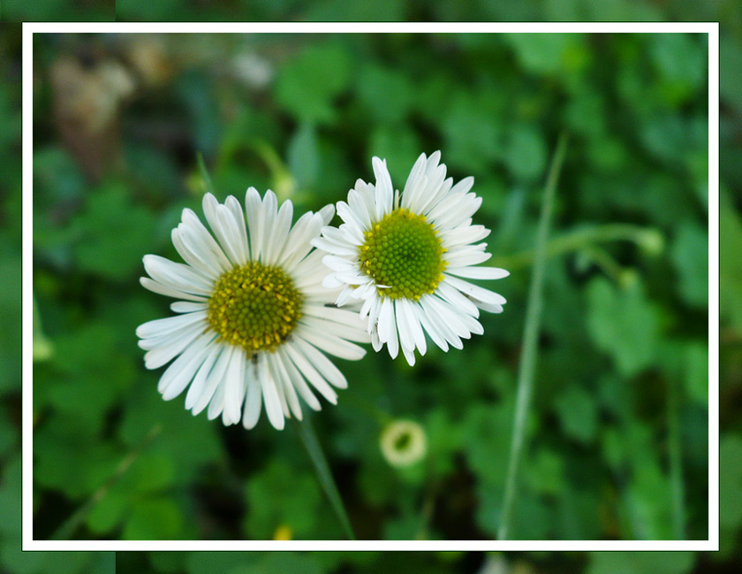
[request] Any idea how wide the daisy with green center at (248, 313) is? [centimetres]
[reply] 2.2 centimetres.
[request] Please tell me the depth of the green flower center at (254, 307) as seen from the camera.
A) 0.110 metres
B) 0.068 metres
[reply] B
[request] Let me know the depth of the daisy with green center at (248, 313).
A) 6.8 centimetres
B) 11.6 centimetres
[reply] A
